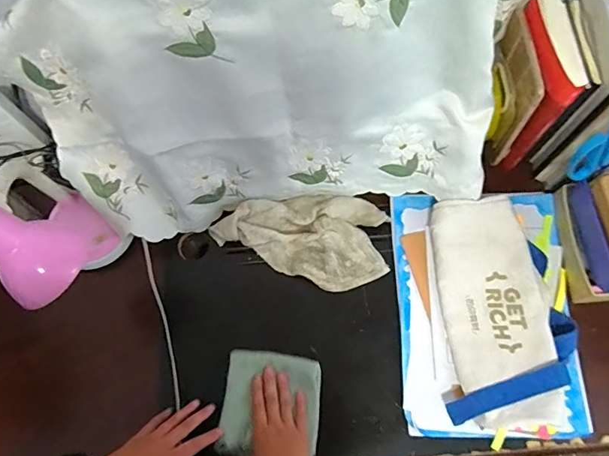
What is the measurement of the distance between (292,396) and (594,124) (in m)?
0.560

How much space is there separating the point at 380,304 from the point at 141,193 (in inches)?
16.17

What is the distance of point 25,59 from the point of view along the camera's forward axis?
23.72 inches

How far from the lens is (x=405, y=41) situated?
0.579 m

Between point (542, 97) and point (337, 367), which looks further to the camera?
point (337, 367)

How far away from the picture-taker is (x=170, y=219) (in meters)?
0.734

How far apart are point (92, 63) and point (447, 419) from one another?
0.674 metres

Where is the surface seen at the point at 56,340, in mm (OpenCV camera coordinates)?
(-427, 196, 783)

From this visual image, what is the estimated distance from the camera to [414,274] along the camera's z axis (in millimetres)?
721

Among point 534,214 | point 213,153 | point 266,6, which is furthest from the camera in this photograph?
point 534,214

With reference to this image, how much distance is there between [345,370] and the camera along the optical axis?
2.246ft

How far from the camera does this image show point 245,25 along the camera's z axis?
1.821ft

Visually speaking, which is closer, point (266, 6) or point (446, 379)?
point (266, 6)

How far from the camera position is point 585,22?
602mm

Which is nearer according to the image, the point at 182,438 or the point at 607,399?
the point at 182,438

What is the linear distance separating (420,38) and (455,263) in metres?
0.326

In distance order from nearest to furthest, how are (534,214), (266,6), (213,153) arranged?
(266,6)
(213,153)
(534,214)

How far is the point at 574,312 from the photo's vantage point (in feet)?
2.299

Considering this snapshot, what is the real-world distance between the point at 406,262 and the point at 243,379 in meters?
0.310

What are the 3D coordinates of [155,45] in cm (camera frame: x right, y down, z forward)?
(-18.3, -22.5, 56.7)

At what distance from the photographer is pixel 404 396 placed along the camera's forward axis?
65.1cm

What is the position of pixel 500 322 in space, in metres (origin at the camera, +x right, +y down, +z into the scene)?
(0.290, 0.141, 0.663)

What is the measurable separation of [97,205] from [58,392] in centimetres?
32.3
